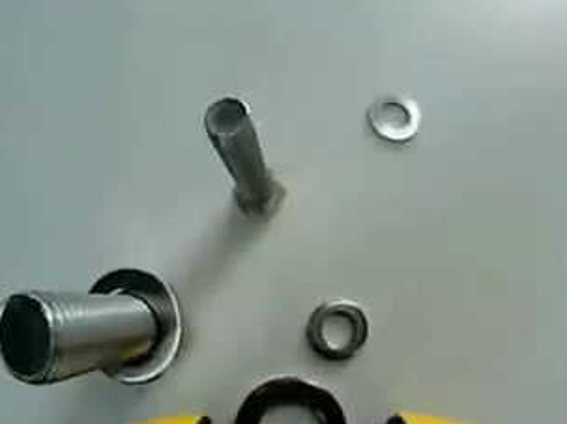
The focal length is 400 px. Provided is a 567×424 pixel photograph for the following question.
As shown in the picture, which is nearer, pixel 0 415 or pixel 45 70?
pixel 0 415

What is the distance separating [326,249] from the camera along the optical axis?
13.2cm

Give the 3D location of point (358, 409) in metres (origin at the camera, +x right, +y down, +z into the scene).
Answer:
(0.025, 0.066, 0.119)

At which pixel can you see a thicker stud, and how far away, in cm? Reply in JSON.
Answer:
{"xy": [81, 333], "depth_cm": 7.8}

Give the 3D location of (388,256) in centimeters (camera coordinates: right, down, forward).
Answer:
(3.5, 1.5, 13.1)

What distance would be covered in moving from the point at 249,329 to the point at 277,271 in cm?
2.2

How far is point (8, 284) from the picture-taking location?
13.5cm

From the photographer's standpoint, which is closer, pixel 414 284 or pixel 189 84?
pixel 414 284

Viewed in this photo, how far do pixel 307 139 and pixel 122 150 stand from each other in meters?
0.071

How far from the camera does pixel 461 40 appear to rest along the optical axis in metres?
0.150

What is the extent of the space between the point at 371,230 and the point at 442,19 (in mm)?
104

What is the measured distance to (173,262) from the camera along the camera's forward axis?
0.439 feet

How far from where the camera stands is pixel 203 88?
149 mm

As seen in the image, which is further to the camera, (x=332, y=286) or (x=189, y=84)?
(x=189, y=84)

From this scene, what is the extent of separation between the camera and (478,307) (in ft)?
0.409

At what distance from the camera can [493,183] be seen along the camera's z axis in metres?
0.135

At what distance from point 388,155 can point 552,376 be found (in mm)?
107

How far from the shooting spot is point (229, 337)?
0.417ft
